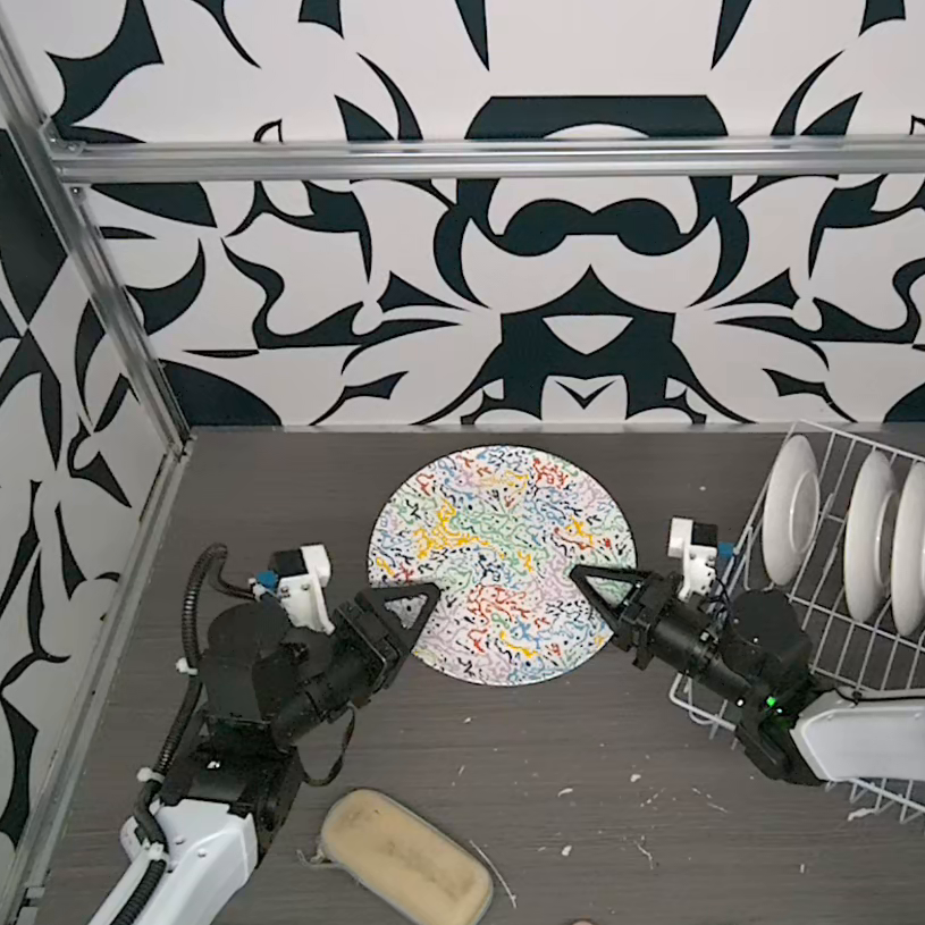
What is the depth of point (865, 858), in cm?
86.7
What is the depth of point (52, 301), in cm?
98.2
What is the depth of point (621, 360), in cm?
116.9
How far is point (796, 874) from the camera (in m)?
0.85
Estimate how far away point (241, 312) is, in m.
1.14
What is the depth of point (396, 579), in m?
0.81
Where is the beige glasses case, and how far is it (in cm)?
(408, 862), 81.7 cm
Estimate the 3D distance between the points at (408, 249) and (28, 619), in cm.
60.9
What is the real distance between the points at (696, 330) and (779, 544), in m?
0.35
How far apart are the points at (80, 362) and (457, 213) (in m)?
0.50
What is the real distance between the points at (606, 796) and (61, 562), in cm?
68.7
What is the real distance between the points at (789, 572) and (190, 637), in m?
0.68
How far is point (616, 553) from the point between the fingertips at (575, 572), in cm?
4.5
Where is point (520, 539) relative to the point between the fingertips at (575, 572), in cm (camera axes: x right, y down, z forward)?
-5.4, -3.2, 1.3
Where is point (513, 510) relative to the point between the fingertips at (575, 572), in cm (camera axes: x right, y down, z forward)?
-6.2, -6.1, 2.6
